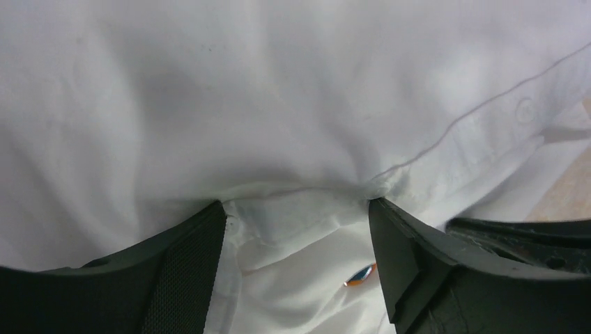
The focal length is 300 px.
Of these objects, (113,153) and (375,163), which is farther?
(375,163)

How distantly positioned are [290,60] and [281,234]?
8.2 cm

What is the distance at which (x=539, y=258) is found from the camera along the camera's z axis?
0.583 feet

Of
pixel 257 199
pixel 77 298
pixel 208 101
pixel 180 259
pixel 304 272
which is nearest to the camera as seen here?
pixel 77 298

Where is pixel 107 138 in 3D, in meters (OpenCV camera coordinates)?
(-0.069, -0.010, 0.107)

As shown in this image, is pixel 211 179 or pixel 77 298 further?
pixel 211 179

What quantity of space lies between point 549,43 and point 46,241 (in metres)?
0.294

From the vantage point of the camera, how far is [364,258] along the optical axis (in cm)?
18.2

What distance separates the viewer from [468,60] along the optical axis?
0.568 feet

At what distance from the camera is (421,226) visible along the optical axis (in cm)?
10.6

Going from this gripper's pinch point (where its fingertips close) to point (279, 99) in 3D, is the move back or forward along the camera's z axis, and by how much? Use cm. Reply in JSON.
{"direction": "back", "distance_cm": 2.2}

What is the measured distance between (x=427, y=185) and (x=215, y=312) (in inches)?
5.56

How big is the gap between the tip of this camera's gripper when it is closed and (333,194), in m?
0.020

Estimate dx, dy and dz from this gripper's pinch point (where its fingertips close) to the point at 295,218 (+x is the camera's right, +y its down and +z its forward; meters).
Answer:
(-0.002, 0.007, 0.002)

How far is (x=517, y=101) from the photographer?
199mm

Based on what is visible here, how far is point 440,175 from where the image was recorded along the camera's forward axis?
0.610 ft

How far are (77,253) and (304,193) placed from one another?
0.321 feet

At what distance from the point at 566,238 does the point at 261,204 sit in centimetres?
17.9

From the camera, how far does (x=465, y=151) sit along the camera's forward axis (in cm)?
18.9

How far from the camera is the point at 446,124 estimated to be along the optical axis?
0.177 m

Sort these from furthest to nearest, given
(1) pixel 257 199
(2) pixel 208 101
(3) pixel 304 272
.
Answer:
(3) pixel 304 272, (1) pixel 257 199, (2) pixel 208 101

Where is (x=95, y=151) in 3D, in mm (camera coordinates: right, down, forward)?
(-73, -6, 106)

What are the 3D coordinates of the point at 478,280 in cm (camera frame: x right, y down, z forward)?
(3.6, 2.3, 6.1)

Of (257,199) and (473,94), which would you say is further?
(473,94)

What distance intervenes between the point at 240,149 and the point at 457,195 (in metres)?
0.157

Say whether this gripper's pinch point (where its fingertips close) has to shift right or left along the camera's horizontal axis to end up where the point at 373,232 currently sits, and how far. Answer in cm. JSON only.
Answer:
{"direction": "right", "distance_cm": 3.5}

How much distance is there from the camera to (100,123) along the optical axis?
4.11 inches
